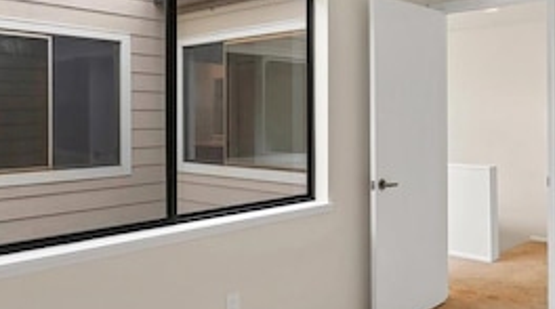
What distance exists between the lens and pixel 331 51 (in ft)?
11.0

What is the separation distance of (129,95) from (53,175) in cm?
48

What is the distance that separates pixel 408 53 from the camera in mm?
3660

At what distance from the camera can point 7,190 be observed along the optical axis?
8.78 ft

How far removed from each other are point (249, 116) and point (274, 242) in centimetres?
83

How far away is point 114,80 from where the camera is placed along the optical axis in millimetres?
2863

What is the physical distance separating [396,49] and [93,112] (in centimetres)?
178

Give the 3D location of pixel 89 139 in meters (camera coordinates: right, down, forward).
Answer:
(-0.82, -0.08, 2.84)

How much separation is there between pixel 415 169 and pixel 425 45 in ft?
2.72

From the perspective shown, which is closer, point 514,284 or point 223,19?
point 223,19

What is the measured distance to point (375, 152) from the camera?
3.49 m

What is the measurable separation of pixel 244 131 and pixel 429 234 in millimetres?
1452

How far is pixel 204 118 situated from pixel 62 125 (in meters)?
0.76

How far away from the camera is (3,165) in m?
2.60

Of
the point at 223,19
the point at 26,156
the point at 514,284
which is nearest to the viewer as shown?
the point at 26,156

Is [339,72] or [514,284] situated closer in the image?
[339,72]

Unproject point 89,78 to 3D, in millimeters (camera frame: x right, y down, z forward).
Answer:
(-819, -349, 2819)

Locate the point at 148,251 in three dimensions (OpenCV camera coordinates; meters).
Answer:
(-0.51, 0.39, 2.61)

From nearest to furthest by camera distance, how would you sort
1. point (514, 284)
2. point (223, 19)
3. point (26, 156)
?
point (26, 156) → point (223, 19) → point (514, 284)

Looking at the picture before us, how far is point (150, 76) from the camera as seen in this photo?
2811mm

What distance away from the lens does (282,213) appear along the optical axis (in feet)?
10.3

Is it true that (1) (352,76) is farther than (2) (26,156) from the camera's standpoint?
Yes

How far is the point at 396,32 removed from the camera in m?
3.56
